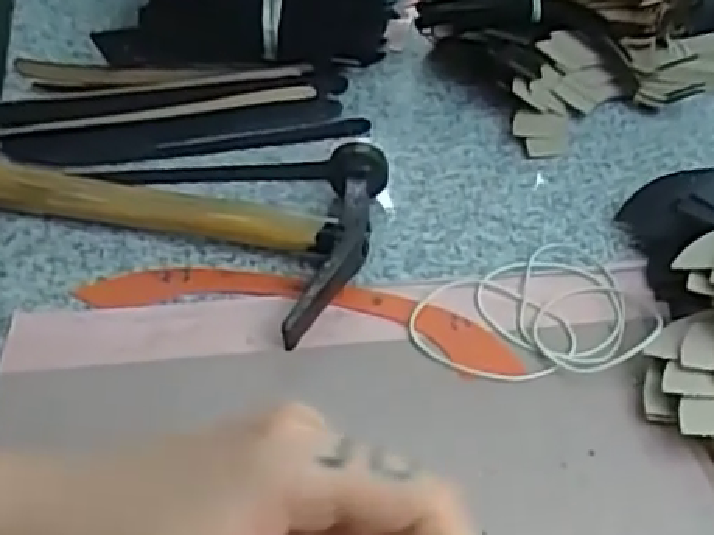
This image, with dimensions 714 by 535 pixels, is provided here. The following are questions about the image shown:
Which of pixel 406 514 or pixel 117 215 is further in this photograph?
pixel 117 215

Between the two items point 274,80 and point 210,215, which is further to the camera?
point 274,80

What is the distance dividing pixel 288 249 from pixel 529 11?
253 millimetres

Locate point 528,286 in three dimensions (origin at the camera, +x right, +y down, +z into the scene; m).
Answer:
(0.090, 0.010, 0.447)

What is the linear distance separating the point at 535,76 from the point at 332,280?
0.23 m

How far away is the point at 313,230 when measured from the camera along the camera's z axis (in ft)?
1.50

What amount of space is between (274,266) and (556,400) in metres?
0.17

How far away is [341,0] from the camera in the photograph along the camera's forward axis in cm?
63.0

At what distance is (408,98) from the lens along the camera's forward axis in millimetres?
587

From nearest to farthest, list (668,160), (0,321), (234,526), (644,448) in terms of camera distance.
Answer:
(234,526), (644,448), (0,321), (668,160)

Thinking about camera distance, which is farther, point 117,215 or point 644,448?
point 117,215

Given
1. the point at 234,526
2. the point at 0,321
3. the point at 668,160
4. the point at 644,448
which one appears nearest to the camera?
the point at 234,526

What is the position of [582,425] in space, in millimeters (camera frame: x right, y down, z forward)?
(102, 71, 380)

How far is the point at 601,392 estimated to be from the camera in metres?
0.39

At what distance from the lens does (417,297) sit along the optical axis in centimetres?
44.3

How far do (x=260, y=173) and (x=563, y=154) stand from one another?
0.19 meters

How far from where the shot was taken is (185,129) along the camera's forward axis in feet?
1.82

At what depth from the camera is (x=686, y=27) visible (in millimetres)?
598

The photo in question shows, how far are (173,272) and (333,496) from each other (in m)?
0.25

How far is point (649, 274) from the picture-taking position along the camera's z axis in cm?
45.0

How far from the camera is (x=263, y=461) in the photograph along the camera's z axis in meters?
0.23

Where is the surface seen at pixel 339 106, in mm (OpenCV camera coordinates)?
(-10, -103, 569)

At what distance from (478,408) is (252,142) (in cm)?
23.9
